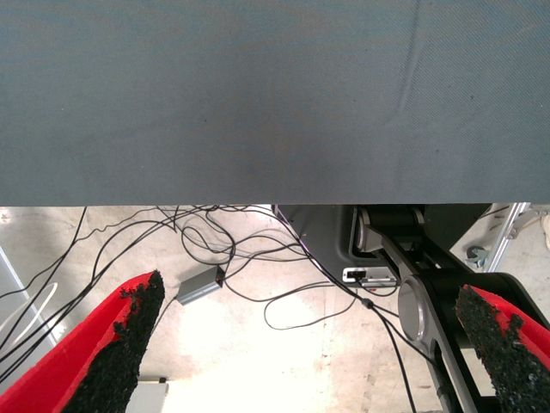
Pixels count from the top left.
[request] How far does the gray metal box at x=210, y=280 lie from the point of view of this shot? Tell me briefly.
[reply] The gray metal box at x=210, y=280 is at a depth of 1451 millimeters.
